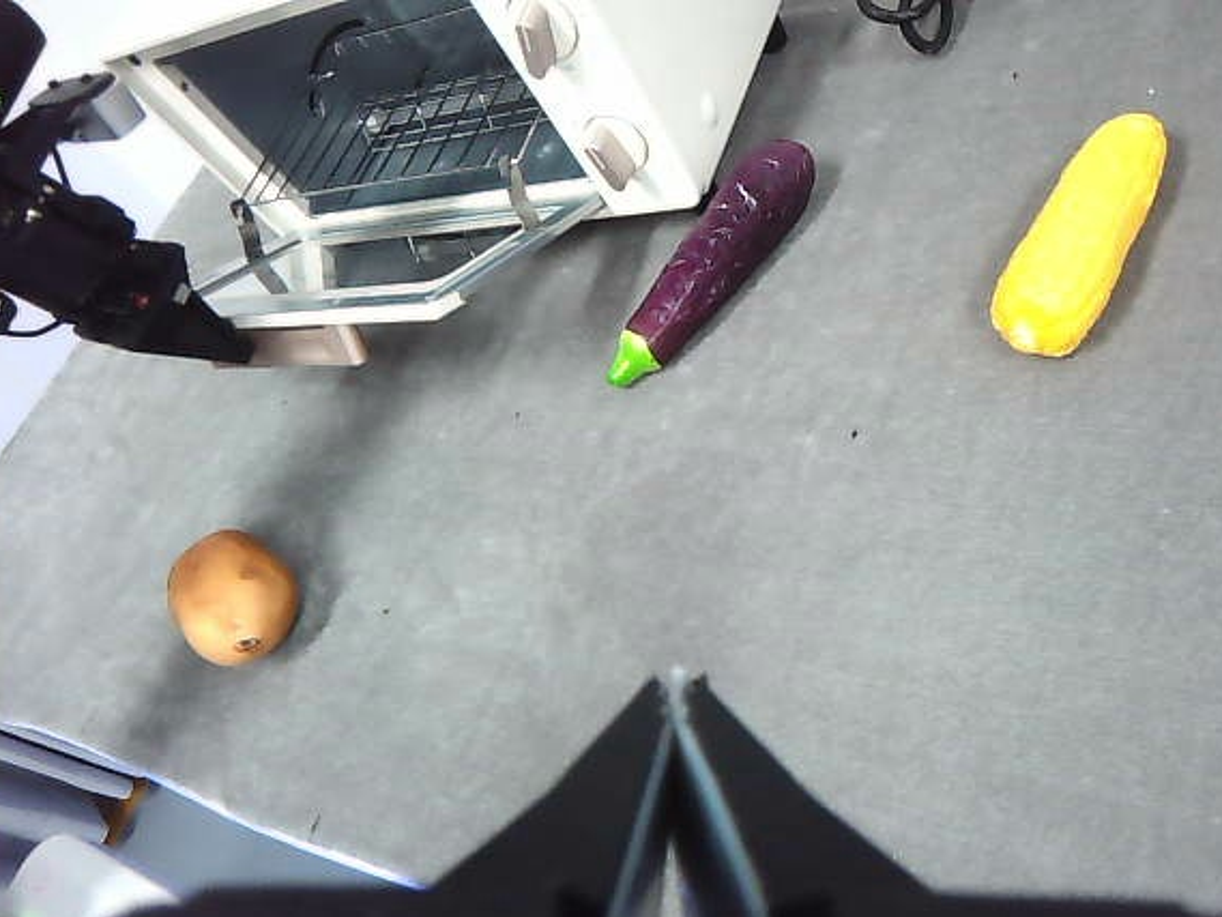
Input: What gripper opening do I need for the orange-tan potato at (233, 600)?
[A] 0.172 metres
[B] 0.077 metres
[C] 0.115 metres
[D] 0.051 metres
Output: [B] 0.077 metres
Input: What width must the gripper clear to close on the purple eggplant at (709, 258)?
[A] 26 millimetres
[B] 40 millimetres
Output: [B] 40 millimetres
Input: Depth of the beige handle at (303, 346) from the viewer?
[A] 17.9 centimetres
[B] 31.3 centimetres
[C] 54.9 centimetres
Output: [C] 54.9 centimetres
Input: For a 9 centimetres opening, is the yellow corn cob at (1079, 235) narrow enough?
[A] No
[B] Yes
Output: [B] Yes
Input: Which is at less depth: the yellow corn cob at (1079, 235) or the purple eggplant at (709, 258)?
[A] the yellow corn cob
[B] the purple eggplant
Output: [A] the yellow corn cob
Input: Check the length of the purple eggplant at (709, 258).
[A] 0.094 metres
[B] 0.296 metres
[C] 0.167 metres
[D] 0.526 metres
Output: [C] 0.167 metres
